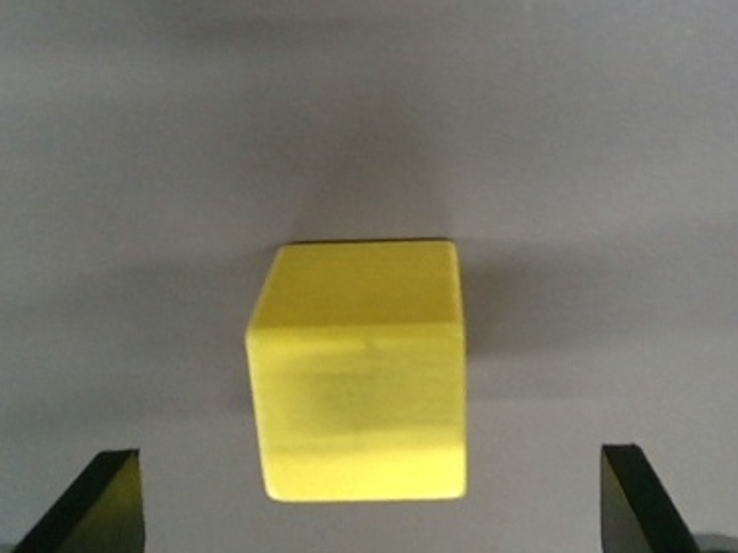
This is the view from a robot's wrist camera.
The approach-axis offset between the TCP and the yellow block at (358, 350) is 12 mm.
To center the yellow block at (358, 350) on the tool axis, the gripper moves 3 mm left and 20 mm up.
